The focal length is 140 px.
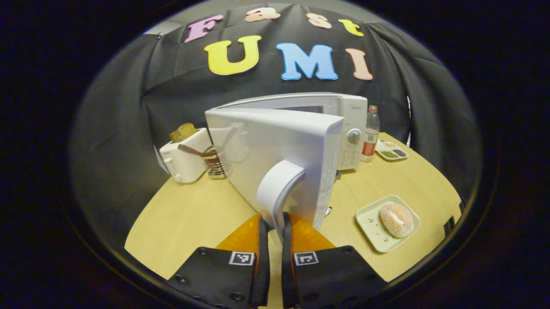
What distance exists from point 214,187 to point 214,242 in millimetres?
225

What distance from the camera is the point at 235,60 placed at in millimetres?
571

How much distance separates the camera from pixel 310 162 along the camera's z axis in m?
0.098

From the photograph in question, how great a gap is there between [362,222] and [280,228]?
9.38 inches

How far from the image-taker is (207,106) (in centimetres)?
68.8

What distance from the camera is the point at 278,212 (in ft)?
0.318

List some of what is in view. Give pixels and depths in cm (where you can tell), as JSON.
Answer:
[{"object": "glass holder", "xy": [215, 165]}, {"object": "white toaster", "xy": [184, 159], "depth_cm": 40.3}, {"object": "table", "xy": [189, 214], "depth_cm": 30.2}, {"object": "sugared doughnut", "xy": [396, 219]}, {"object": "small pale plate", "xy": [373, 227], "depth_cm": 20.4}, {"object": "white microwave", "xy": [343, 112], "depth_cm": 29.7}]

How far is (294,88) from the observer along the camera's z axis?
28.68 inches

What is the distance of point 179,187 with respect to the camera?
420 mm

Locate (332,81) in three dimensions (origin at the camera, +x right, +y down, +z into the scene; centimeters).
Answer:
(36.7, -55.3, 69.6)

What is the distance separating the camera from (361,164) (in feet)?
1.426

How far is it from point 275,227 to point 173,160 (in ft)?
1.479

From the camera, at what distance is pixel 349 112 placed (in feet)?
0.965

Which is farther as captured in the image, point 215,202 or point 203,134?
point 203,134

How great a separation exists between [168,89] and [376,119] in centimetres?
105.9

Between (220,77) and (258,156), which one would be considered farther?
(220,77)

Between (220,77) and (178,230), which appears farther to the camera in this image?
(220,77)

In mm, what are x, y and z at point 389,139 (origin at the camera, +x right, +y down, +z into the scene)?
(646, -116, 565)
